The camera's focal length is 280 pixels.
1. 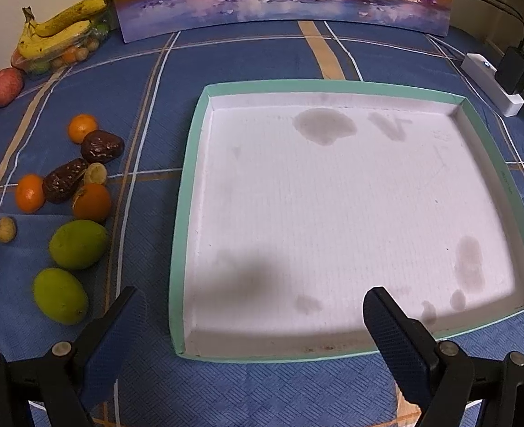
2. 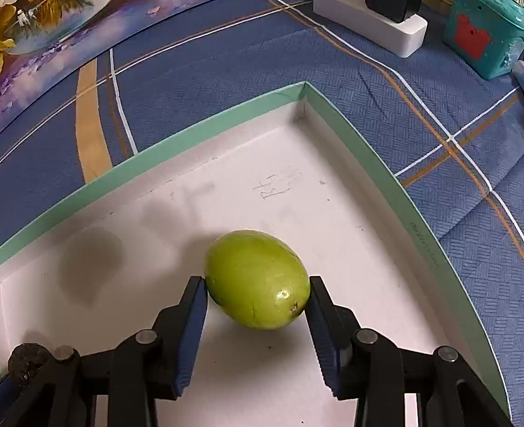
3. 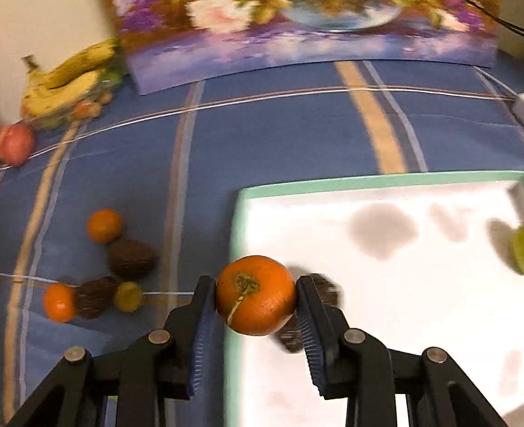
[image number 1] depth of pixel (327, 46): 0.321 m
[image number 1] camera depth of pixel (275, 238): 0.201 m
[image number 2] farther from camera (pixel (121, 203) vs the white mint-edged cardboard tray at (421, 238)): Pixel (121, 203)
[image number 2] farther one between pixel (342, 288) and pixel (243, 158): Pixel (243, 158)
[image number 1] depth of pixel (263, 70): 0.296 m
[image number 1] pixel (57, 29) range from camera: 0.325 m
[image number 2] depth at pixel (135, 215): 0.165 m
